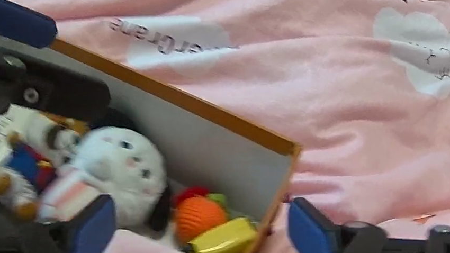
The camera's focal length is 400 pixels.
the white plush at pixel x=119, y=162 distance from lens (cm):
30.2
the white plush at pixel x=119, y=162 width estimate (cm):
8.1
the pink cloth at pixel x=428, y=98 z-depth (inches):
17.8
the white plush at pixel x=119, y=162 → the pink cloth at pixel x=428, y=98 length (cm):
39.2
